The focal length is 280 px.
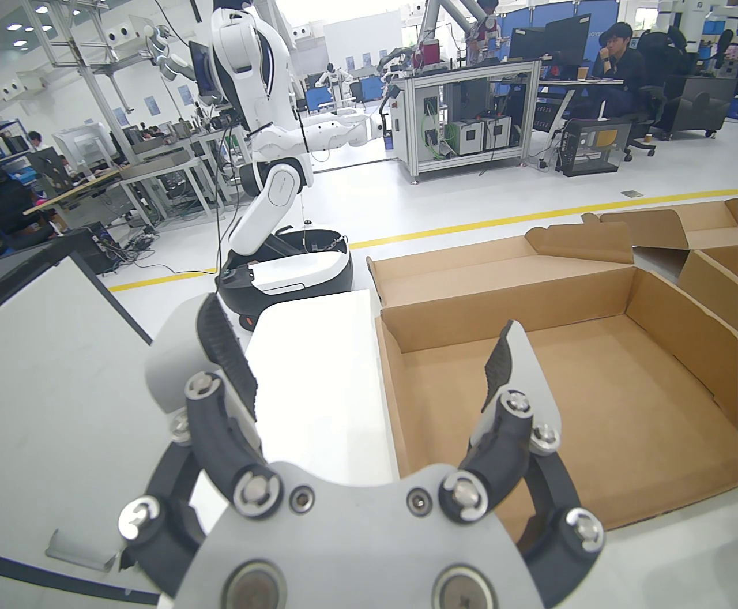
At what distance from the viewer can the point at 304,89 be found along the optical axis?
14.631 feet

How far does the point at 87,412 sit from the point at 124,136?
4.194 m

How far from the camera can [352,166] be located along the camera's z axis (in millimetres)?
3666

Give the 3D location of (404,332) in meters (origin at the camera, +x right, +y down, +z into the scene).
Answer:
(0.055, 0.030, 0.339)

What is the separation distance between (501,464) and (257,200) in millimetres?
1374

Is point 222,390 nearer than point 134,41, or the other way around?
point 222,390

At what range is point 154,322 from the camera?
72.86 inches

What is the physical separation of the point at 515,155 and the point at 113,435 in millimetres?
3564

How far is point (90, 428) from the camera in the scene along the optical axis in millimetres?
375

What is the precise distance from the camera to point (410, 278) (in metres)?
0.491

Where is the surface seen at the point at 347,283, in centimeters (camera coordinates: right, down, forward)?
(-6.4, -13.4, 150.1)

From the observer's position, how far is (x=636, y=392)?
0.837 ft

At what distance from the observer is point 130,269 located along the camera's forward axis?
2.592 m

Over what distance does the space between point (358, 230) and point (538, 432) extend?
7.642 ft

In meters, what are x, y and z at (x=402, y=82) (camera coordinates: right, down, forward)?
(0.372, -1.986, 2.349)

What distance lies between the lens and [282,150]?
982mm

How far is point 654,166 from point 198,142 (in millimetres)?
4740

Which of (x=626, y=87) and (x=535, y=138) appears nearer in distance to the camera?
(x=626, y=87)

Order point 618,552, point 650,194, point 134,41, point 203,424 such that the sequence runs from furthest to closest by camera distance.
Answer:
point 134,41 → point 650,194 → point 618,552 → point 203,424

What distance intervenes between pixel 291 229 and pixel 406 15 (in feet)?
15.400

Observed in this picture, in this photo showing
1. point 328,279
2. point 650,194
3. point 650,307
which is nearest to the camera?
point 650,307

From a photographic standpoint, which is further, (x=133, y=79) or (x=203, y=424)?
(x=133, y=79)

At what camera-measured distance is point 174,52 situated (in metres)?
2.701
